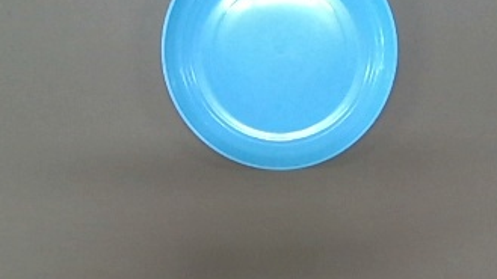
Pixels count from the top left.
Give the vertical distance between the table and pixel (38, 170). about 0.000m
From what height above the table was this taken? about 0.524m
